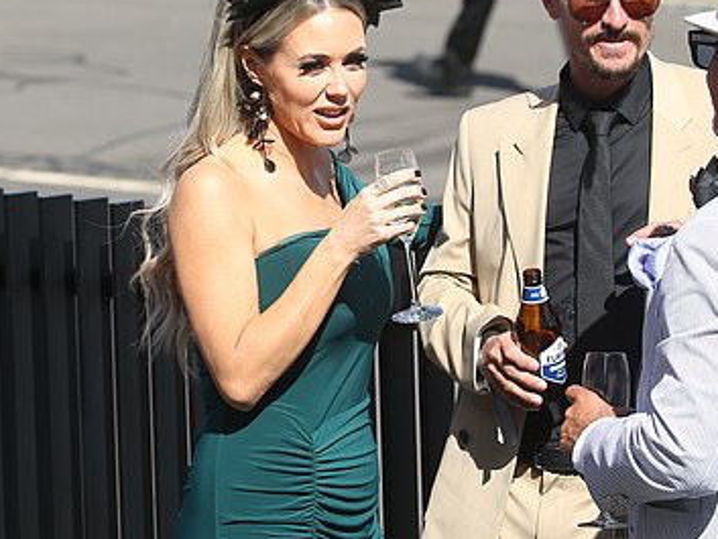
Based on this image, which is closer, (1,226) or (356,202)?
(356,202)

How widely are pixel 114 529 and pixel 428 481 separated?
0.85m

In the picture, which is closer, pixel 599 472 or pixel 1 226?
pixel 599 472

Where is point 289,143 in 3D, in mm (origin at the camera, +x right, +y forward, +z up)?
(-139, 4623, 254)

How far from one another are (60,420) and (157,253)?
103cm

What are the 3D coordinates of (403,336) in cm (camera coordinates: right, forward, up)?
(10, 537, -16)

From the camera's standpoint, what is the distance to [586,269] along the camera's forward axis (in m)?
4.66

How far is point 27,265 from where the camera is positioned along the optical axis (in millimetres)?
5680

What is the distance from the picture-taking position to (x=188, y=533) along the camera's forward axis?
15.1 ft

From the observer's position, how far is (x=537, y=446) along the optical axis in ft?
15.3

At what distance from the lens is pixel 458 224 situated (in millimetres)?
4851

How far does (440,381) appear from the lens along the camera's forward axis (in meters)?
5.33

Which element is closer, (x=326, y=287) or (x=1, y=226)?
(x=326, y=287)

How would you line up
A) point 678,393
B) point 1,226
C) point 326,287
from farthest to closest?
point 1,226, point 326,287, point 678,393

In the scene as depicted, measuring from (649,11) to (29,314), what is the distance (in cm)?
185

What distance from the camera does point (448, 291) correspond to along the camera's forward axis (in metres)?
4.79

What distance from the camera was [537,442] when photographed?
15.3 ft

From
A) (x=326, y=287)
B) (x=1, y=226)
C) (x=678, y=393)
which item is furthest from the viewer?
(x=1, y=226)

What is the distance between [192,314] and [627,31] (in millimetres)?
1085

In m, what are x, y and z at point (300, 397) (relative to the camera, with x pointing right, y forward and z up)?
(-0.12, 4.51, -0.25)

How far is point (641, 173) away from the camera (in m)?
4.72

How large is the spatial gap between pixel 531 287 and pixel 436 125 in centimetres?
872

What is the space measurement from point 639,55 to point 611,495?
116cm
